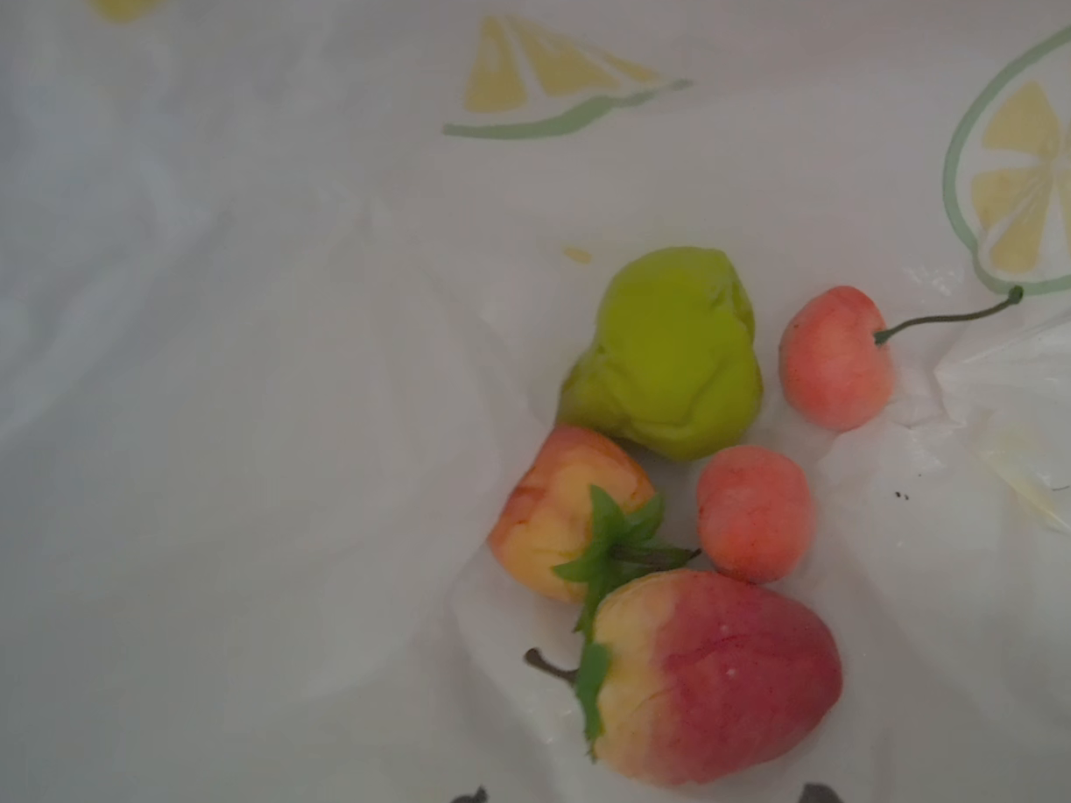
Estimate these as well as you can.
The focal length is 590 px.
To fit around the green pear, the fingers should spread 55 mm.
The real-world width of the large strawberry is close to 68 mm.
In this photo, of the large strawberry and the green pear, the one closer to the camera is the large strawberry.
